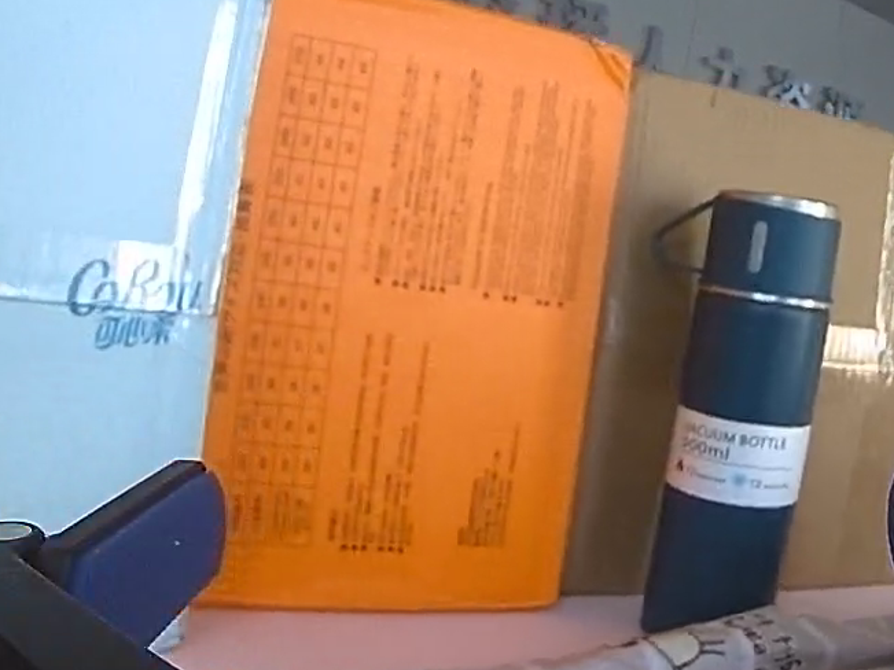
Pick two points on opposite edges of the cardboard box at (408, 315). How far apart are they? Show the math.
True size ≈ 28.4 cm
Edges: (368, 608), (452, 2)
Size in the image = √((452 - 368)² + (608 - 2)²) = 612 px
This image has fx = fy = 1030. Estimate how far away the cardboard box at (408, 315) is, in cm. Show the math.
Depth = focal length · true size / size in the image = 1030 · 28.4 / 612 = 47.8 cm
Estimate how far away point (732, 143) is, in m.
0.543
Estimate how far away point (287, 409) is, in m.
0.433
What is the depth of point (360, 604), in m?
0.447
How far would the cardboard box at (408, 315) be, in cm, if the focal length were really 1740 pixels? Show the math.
Depth = focal length · true size / size in the image = 1740 · 28.4 / 612 = 80.7 cm
